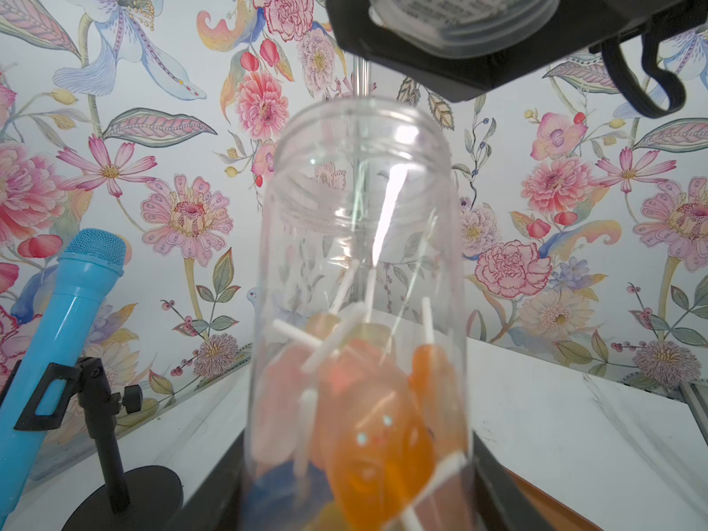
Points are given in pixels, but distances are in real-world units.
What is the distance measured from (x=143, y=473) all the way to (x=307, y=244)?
0.457 meters

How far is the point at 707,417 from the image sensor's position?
478 mm

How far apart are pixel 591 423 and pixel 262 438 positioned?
59.3 cm

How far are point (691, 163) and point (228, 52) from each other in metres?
0.822

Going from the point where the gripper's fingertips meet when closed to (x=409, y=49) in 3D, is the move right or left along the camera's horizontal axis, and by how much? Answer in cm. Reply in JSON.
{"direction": "right", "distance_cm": 1.7}

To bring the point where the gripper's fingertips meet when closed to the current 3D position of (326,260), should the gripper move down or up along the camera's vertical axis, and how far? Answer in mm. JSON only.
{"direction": "up", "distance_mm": 50}

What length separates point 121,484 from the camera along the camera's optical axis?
327mm

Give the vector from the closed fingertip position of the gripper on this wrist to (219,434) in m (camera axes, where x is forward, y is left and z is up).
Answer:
(0.357, 0.203, -0.188)

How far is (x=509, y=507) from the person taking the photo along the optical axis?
0.215 ft

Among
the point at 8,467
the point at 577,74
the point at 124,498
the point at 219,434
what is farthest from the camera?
the point at 577,74

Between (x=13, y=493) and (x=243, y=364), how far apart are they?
42.4cm

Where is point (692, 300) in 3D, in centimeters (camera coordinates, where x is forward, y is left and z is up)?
(52.6, -60.9, -5.9)

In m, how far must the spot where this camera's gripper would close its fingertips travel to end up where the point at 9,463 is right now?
0.301

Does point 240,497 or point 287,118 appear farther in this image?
point 287,118

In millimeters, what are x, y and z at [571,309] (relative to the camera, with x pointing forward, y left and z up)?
(639, -471, -88)

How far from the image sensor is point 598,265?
0.596 m

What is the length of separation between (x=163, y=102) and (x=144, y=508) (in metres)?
0.508

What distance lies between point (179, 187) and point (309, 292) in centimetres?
52.1

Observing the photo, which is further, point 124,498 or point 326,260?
point 124,498

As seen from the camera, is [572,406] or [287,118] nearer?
[572,406]

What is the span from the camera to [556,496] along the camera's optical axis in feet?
1.188

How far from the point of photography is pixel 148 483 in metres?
0.364

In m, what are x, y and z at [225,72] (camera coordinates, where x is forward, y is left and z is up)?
(0.530, 0.229, 0.325)

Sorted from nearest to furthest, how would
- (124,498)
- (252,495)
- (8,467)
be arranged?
(252,495) < (8,467) < (124,498)

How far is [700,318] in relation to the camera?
525 mm

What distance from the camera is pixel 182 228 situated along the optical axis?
0.511 meters

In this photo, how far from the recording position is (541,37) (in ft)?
0.333
